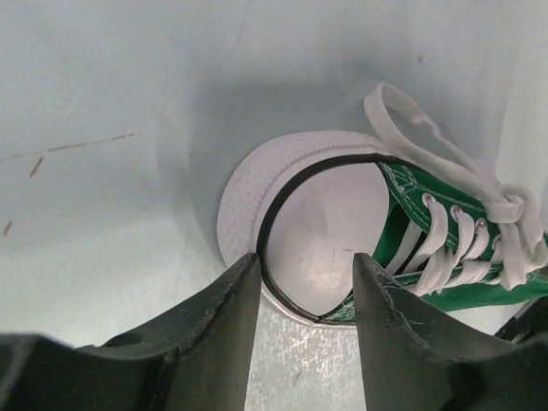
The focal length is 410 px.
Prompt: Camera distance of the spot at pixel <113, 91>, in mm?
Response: 125 millimeters

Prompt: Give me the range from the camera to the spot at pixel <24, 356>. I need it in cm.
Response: 3.6 centimeters

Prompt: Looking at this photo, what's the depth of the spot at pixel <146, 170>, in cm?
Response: 14.0 centimeters

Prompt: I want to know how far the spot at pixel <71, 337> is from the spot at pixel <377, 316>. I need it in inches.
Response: 4.1 inches

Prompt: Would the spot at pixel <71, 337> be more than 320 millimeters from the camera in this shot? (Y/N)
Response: N

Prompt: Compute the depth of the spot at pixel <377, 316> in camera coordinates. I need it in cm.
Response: 10.0 centimeters

